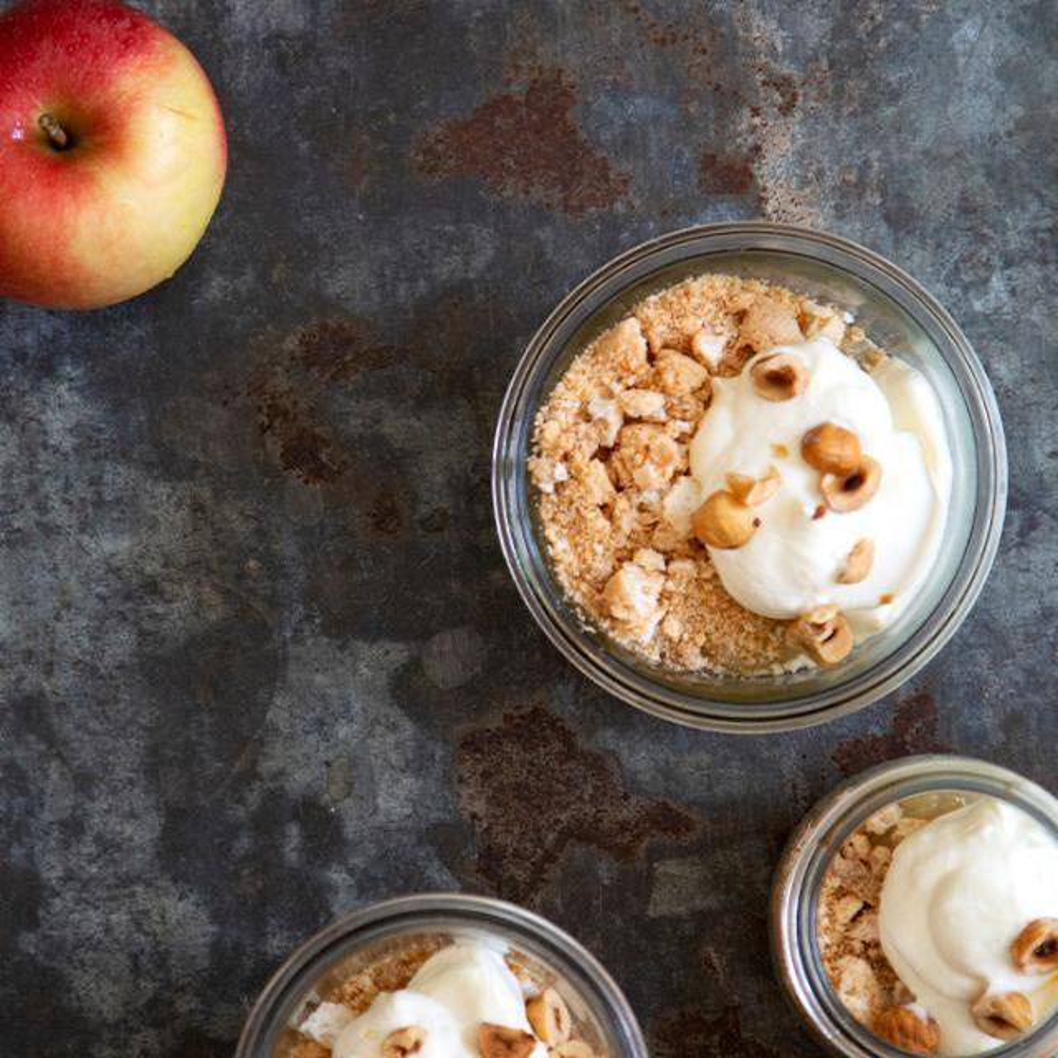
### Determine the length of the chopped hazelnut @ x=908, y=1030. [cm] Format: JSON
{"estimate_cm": 1.5}

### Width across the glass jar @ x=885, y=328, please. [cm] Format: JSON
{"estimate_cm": 11.2}

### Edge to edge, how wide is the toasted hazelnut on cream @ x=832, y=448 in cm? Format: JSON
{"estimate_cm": 1.3}

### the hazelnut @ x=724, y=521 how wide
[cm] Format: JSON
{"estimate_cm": 1.4}

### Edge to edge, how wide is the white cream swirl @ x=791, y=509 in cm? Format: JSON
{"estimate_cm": 5.2}

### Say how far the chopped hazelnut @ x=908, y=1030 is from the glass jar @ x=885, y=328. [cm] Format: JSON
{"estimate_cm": 15.4}

